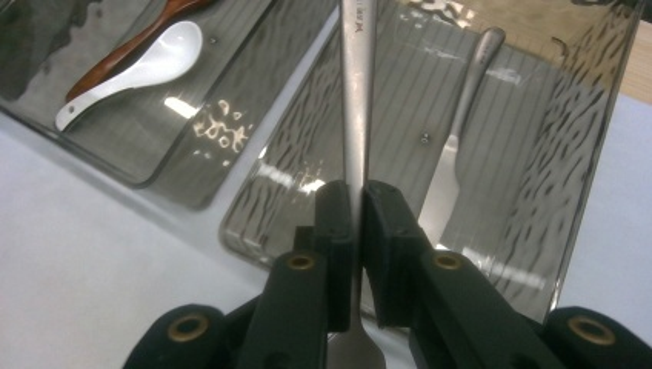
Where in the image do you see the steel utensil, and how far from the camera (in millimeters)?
(357,93), 84 millimeters

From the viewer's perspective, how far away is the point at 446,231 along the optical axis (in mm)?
232

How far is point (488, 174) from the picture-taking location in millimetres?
241

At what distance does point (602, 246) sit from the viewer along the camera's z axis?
226 mm

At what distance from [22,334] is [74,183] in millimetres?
108

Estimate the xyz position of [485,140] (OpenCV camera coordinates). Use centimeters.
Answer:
(11.8, -3.3, 24.7)

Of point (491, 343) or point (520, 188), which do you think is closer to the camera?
point (491, 343)

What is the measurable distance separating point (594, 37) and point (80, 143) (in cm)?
38.3

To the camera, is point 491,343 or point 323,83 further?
point 323,83

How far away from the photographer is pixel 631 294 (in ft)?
0.715

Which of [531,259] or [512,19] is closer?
[531,259]

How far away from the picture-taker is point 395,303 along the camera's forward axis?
3.01 inches

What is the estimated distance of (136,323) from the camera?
0.746ft

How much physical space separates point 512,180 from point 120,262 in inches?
11.32

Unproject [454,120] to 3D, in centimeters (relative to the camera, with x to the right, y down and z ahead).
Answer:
(9.7, -4.8, 25.1)

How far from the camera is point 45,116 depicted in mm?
270

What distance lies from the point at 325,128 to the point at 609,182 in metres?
0.208

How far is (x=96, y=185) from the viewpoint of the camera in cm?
25.4
